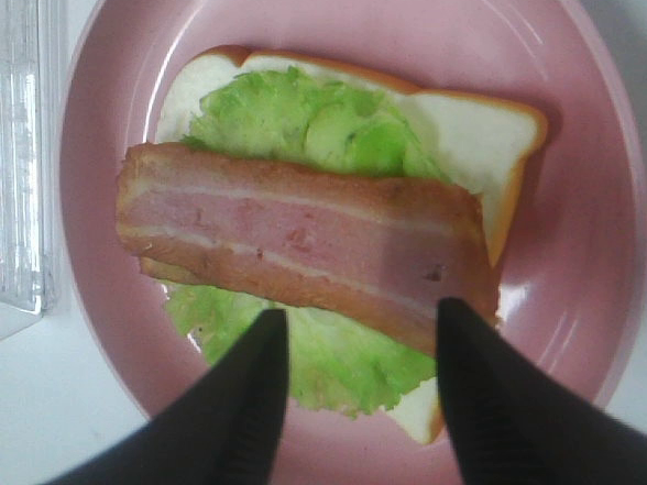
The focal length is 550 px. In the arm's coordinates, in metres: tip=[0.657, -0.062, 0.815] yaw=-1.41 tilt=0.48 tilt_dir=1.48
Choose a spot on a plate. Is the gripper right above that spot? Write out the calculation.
Plate: pixel (497, 28)
Going straight down, the gripper lands at: (408, 284)
Gap right in the image ≈ 0.012 m
Gap up in the image ≈ 0.070 m
Image right, in the arm's axes = (cos(yaw), sin(yaw)) = (cos(-1.41), sin(-1.41)) = (0.160, -0.987)
Image up, in the arm's axes = (-sin(yaw), cos(yaw)) = (0.987, 0.160)
Move = gap right × image right + gap up × image up = 0.012 × (0.160, -0.987) + 0.070 × (0.987, 0.160) = (0.071, -0.001) m
Goal = tip + move = (0.657, -0.062) + (0.071, -0.001) = (0.728, -0.063) m
Length of the move = √(0.071² + (-0.001)²) = 0.071 m
Lined up (within 0.02 m)? 0.071 ≥ 0.02, so no
